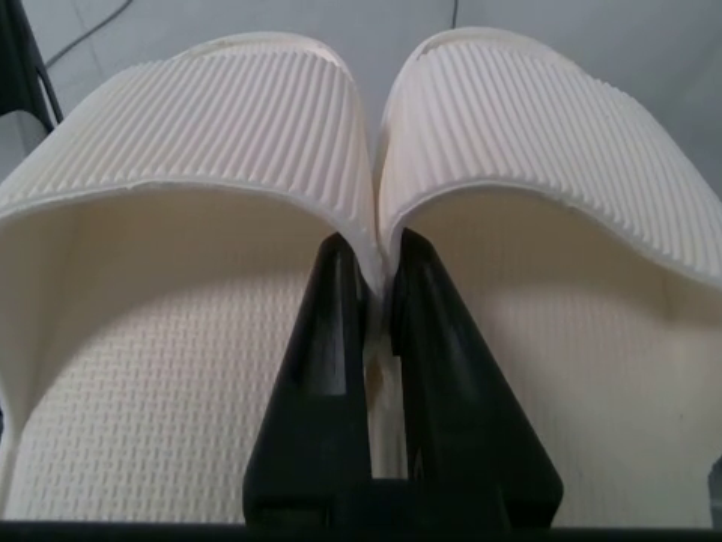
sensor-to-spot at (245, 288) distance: 15.1 centimetres
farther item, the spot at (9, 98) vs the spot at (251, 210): The spot at (9, 98)
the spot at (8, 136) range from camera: 32.0 centimetres
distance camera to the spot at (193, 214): 15.2 centimetres
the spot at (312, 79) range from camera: 15.3 centimetres
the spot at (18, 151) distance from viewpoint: 31.5 centimetres
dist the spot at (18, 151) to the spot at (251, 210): 25.9 centimetres
